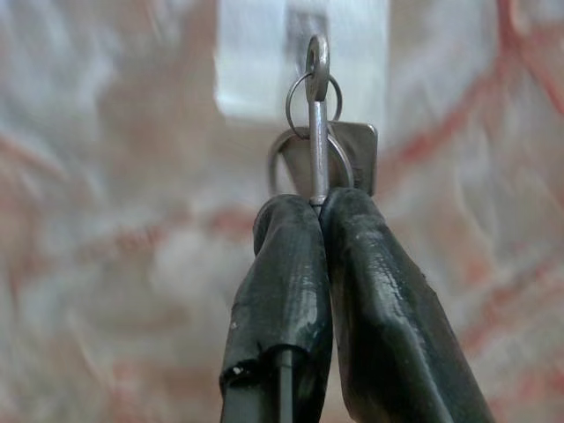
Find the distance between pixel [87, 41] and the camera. 16.5 cm.
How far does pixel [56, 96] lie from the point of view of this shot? 17.0 cm.
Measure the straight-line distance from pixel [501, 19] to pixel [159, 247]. 23.6 cm.
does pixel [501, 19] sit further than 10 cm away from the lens Yes.
